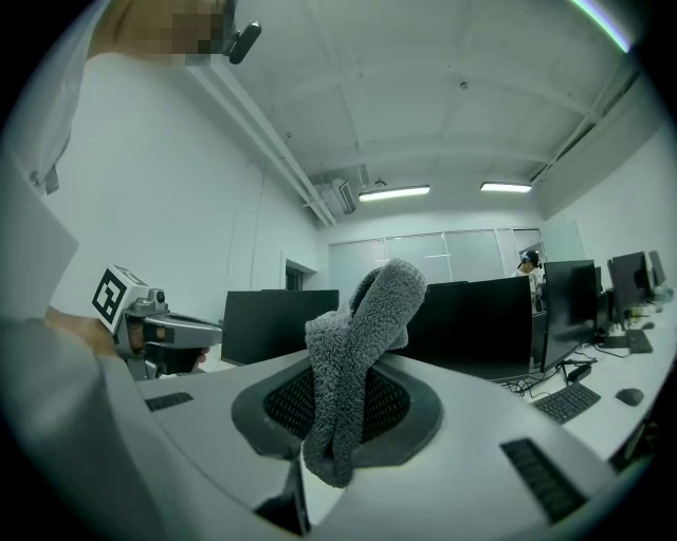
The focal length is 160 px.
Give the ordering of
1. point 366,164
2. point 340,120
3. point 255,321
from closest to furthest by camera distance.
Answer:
point 255,321
point 340,120
point 366,164

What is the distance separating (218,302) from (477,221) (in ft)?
14.310

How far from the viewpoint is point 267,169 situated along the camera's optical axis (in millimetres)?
1935

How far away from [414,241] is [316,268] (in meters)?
2.078

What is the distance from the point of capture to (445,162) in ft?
8.125

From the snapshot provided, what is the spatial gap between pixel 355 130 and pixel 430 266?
2.656 meters

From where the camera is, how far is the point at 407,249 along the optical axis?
9.740 ft

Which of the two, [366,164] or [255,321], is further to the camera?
[366,164]

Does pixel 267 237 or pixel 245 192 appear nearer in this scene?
pixel 245 192

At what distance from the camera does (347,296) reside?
3.140 meters

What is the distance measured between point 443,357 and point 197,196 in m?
1.882

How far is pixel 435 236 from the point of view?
112.15 inches

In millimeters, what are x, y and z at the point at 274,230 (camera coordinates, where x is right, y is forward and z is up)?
(-902, 2089, 536)

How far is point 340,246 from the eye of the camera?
11.032ft

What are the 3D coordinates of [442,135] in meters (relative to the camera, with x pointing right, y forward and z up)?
(1.717, 1.919, 2.236)

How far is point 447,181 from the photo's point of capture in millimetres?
2923

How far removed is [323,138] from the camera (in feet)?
6.946

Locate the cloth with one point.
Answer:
[366, 317]
